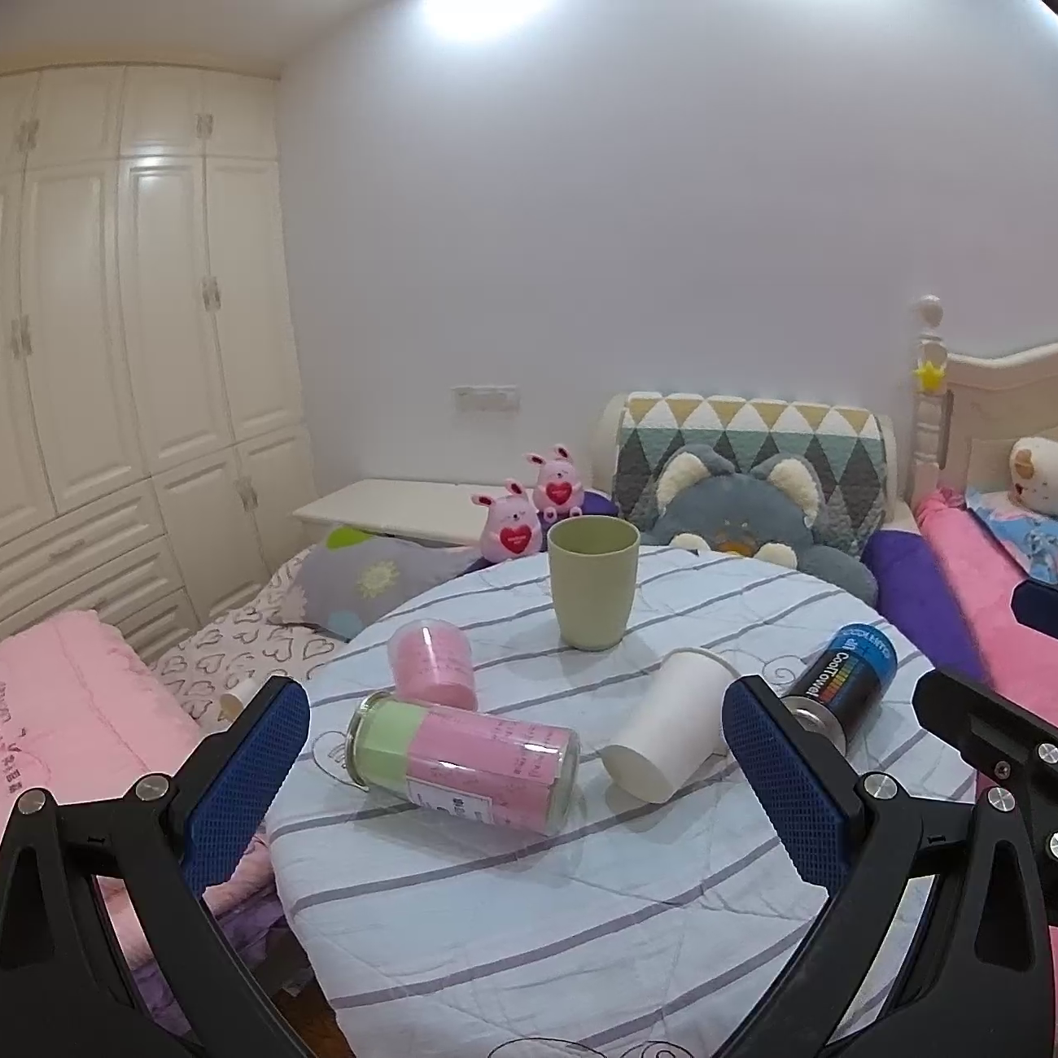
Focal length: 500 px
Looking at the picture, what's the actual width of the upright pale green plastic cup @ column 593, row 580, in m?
0.07 m.
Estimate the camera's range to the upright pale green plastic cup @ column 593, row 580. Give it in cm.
40 cm.
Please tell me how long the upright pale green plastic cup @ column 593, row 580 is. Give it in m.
0.12 m.
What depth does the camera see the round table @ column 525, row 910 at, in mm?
214 mm.
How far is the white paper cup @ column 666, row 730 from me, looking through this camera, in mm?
269 mm.
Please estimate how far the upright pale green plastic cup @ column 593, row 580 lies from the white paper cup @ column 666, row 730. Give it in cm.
16 cm.
